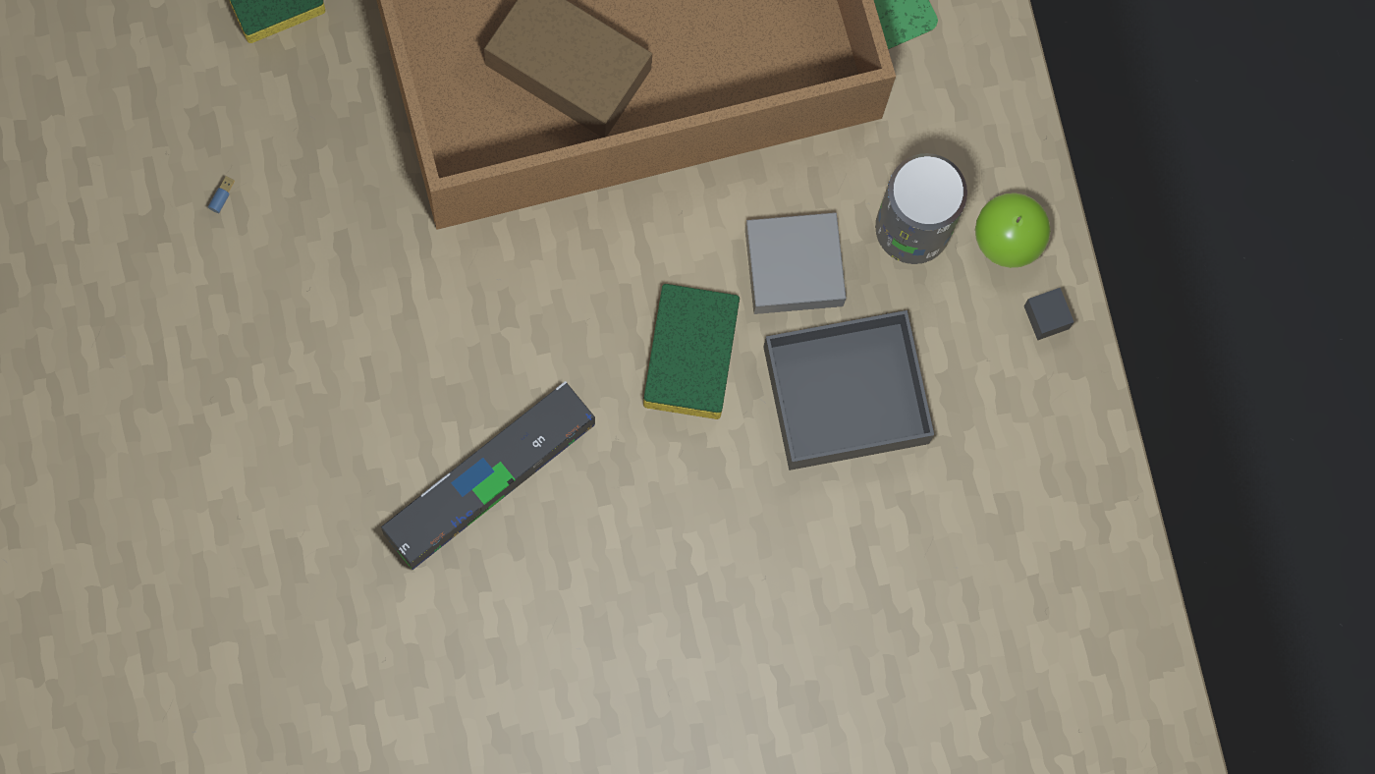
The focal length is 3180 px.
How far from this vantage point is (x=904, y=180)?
103.77 inches

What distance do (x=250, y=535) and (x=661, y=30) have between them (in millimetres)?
566

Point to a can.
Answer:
(920, 208)

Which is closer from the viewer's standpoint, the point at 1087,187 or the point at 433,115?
the point at 433,115

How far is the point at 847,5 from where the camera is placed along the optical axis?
2.748 m

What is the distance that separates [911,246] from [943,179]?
76 millimetres

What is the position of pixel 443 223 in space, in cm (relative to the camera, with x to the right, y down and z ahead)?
(-20.9, -14.0, 272.4)

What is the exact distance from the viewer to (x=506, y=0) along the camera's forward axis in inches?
109.50

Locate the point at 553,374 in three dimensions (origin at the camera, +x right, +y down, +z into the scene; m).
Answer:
(-0.114, -0.010, 2.715)

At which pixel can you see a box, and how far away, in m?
(488,475), 2.656 m

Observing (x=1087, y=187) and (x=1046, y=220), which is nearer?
(x=1046, y=220)

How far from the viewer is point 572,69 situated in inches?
107.11

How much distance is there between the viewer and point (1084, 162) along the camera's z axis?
3.450 m

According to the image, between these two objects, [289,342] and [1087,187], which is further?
[1087,187]

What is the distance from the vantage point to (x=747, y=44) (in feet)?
9.123

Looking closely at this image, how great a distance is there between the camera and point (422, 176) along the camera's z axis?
2741mm

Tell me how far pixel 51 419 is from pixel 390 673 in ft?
1.183

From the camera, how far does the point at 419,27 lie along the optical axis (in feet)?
9.098

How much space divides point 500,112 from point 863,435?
42.2cm
